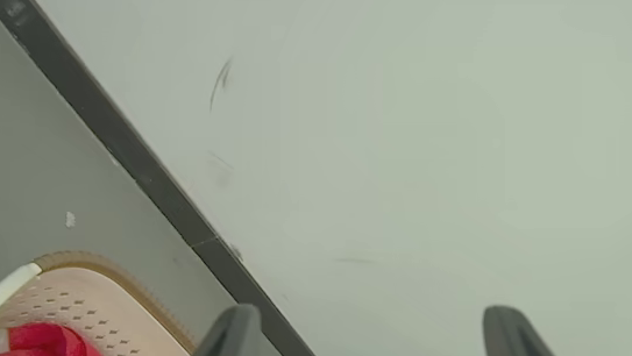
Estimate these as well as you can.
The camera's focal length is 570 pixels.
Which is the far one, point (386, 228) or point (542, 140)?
Point (386, 228).
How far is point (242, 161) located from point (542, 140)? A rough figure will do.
About 324 millimetres.
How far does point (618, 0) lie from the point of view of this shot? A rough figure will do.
About 476 millimetres.
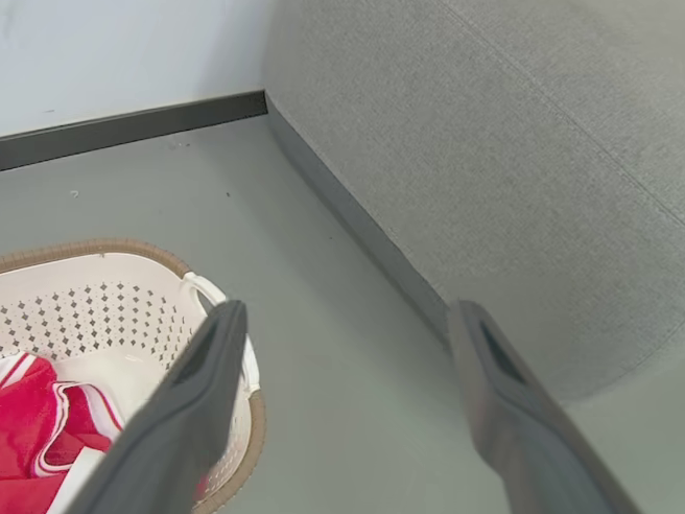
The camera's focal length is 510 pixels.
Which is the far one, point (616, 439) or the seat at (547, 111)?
Point (616, 439).
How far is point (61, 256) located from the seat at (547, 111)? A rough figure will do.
About 397 millimetres.
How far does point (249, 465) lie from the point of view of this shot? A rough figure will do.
About 347 millimetres.
